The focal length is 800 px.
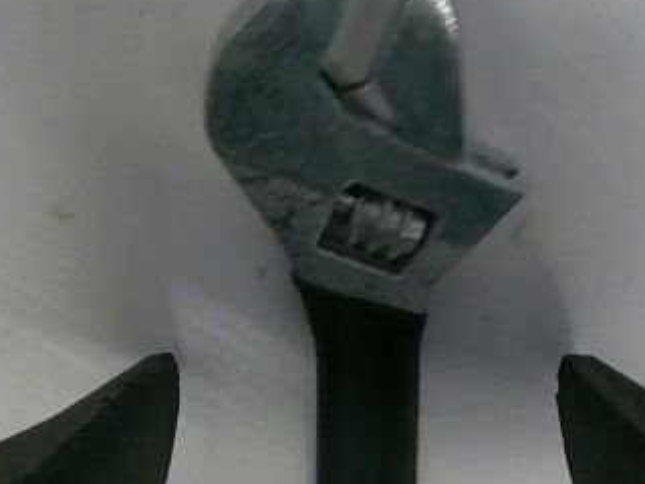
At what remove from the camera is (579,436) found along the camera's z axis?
0.131m

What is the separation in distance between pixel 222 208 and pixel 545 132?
0.055m

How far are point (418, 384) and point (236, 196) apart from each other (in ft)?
0.163

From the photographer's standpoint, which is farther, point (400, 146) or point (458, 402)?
point (458, 402)

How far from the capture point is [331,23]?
0.354 ft

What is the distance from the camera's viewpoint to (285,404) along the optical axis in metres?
0.161

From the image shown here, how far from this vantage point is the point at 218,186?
134 millimetres

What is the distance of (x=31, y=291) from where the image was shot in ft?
0.488

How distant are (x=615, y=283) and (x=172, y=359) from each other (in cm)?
8.3

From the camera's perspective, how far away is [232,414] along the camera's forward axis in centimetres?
16.4

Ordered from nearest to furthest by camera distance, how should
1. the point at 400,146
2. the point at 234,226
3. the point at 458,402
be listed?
1. the point at 400,146
2. the point at 234,226
3. the point at 458,402

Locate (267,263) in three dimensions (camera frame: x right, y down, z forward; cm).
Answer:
(-1.0, 0.4, 14.2)

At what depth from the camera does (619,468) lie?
0.354 ft

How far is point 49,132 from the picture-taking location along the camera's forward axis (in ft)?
0.428

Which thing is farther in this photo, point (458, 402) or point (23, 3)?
point (458, 402)

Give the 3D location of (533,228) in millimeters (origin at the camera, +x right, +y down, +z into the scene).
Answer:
(36, -2, 135)

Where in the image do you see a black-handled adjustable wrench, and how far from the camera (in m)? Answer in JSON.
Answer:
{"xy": [361, 366], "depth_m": 0.146}
